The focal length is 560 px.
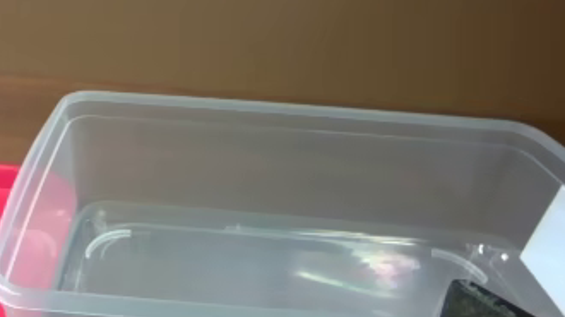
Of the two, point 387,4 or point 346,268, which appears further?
point 387,4

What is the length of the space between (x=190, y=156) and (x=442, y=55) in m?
0.362

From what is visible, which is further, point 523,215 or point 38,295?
point 523,215

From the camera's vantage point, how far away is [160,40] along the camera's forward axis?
56.9 cm

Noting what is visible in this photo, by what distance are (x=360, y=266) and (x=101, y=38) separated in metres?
0.348

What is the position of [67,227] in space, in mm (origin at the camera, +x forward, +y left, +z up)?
(335, 134, -44)

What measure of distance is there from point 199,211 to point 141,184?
48 millimetres

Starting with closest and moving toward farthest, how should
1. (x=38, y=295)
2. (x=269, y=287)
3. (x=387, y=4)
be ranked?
(x=38, y=295), (x=269, y=287), (x=387, y=4)

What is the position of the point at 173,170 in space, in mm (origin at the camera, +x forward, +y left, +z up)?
(375, 74, -8)

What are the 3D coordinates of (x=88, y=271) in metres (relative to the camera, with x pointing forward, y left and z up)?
(0.342, 0.122, -0.072)

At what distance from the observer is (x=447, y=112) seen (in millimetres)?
666

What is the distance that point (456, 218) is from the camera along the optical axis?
0.424 meters

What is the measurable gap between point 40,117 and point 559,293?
42.7 centimetres

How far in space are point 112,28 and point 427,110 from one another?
1.183ft

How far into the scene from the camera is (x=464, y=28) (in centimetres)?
61.6

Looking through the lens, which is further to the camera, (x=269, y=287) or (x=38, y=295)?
(x=269, y=287)

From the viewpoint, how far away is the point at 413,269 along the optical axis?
0.407m

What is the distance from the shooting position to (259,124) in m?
0.365

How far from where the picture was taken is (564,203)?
0.369 meters

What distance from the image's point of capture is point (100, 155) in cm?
35.6

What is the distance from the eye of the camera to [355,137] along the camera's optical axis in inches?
14.93

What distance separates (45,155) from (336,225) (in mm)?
218

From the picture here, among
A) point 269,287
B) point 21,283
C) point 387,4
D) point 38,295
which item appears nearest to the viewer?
point 38,295
